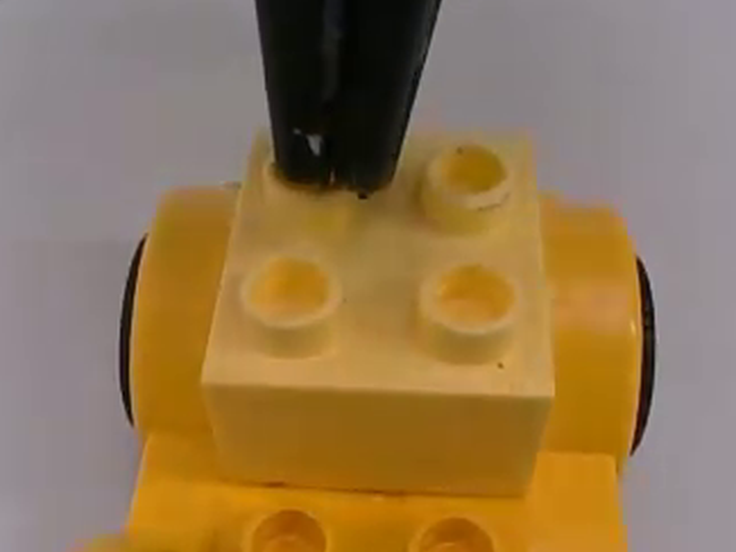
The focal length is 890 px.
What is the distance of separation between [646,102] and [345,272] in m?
0.099

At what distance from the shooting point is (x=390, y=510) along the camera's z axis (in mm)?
94

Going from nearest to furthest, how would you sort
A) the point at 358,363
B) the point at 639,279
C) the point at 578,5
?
1. the point at 358,363
2. the point at 639,279
3. the point at 578,5

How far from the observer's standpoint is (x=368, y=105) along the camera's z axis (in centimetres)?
8.4

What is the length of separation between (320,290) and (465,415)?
18 mm

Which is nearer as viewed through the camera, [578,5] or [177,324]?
[177,324]

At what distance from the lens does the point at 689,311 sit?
0.438 ft

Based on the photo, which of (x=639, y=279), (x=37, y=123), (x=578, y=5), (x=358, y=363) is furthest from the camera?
(x=578, y=5)

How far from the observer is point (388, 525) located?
0.093 meters

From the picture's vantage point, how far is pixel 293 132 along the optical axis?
0.088m

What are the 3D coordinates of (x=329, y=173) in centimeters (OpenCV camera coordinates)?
(-0.4, -1.1, 9.2)

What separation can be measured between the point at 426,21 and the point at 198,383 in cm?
4.6

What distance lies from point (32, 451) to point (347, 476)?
0.048m

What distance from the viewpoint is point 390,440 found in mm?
88

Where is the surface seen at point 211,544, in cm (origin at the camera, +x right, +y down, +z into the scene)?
(-1.6, 2.8, 9.1)

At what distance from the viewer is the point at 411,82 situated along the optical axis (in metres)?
0.084

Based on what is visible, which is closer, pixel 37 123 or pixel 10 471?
pixel 10 471

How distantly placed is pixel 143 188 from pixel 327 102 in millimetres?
71

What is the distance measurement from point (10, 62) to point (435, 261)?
117 mm

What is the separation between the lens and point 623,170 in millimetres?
153

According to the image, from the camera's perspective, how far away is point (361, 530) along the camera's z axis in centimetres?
9.3

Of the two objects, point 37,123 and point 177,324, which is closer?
point 177,324

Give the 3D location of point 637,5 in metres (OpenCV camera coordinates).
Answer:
(0.056, -0.056, 0.186)
